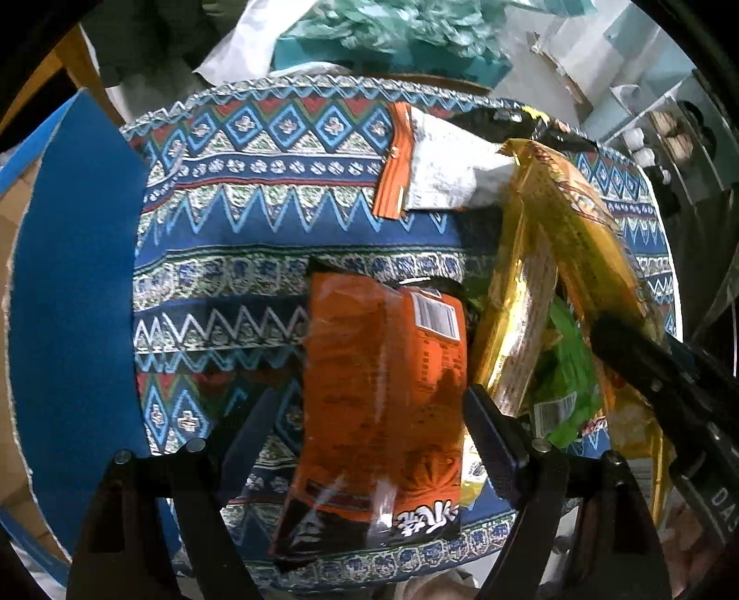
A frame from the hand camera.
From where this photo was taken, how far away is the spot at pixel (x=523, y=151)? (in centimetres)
10.6 centimetres.
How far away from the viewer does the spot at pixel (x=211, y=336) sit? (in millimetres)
147 millimetres.
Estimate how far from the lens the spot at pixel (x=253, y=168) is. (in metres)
0.168 metres.
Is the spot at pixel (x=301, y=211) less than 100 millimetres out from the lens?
Nope.
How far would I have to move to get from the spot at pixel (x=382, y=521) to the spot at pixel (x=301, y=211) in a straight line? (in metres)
0.182 metres.
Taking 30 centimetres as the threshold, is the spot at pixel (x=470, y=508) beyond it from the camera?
Nope.
